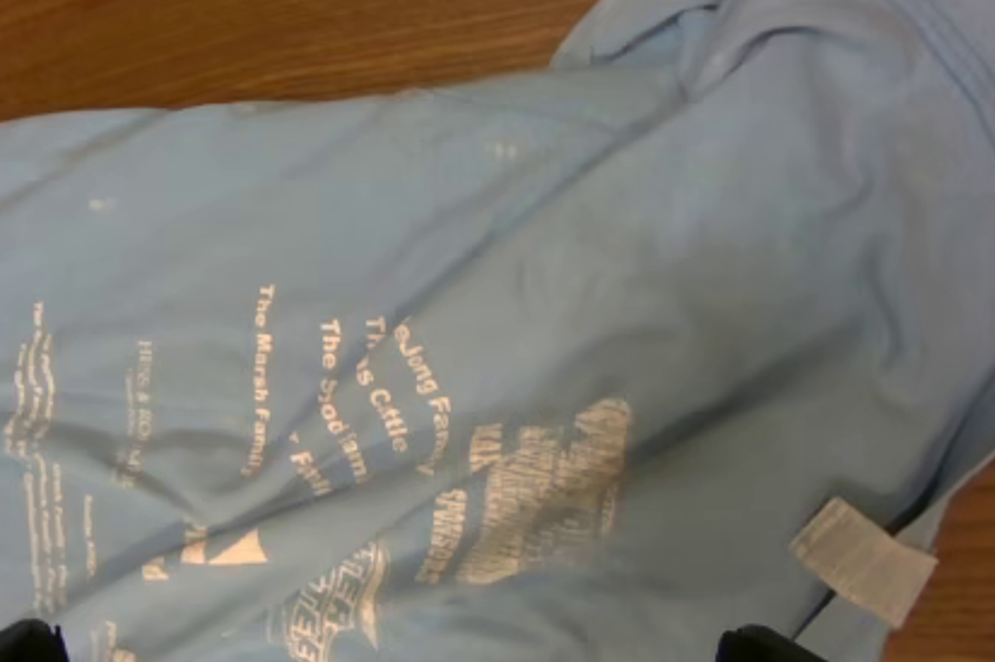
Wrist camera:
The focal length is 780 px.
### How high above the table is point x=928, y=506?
It's 0.0 centimeters up.

